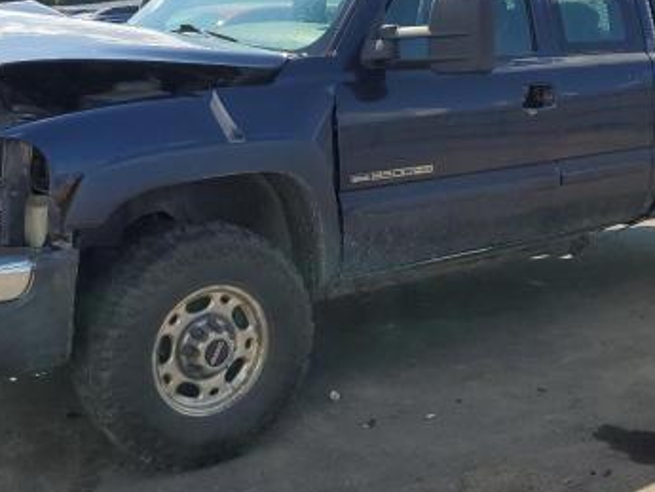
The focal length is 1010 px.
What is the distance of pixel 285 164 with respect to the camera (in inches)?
143

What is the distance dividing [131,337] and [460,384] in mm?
1743

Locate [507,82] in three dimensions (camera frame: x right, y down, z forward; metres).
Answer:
(0.78, -0.71, 4.34)

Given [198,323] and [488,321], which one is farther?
[488,321]

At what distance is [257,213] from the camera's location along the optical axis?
13.0 feet

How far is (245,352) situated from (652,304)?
9.76 feet

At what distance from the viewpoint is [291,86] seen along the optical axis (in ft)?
12.1

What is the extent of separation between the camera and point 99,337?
11.1 ft

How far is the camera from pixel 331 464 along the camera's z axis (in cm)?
376

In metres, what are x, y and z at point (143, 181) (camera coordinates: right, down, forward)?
(-0.61, -0.21, 3.30)

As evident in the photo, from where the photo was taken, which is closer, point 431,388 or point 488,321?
point 431,388

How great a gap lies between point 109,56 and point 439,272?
1.82m

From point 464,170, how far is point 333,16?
0.86m

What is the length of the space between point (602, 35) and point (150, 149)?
2.60m

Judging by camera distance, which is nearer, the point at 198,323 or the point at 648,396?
the point at 198,323

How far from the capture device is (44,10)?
4868mm

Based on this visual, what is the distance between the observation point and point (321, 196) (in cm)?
380

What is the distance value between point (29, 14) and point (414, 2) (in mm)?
1596

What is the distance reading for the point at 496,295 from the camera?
5889 millimetres

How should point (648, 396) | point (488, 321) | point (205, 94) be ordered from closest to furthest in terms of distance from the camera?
point (205, 94) → point (648, 396) → point (488, 321)

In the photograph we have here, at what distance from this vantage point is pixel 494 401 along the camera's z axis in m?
4.37

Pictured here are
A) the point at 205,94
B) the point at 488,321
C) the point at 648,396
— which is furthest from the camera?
the point at 488,321

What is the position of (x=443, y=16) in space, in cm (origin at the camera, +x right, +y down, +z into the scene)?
(43, -86, 374)
